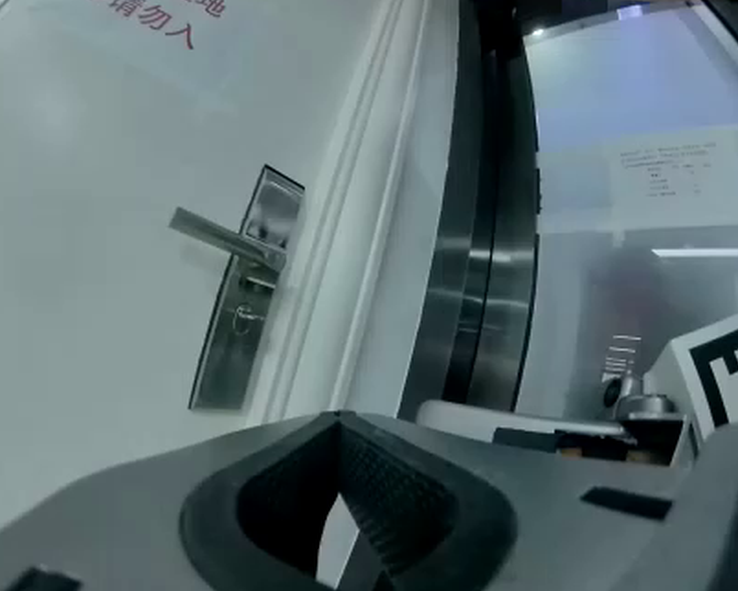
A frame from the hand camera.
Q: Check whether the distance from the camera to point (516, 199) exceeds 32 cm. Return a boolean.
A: true
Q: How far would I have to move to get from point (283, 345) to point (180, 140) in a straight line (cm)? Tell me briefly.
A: roughly 28.8 cm
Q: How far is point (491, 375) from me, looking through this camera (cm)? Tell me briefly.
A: Roughly 56.3 cm from the viewpoint.
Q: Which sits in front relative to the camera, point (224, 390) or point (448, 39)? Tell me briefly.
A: Point (224, 390) is nearer.
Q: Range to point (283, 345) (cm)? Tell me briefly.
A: Depth: 34.2 cm.
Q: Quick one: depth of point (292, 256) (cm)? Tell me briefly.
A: Close to 37.7 cm.
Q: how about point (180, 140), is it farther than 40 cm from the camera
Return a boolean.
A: false
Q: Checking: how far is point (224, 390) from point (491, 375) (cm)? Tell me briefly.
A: About 50.7 cm apart.
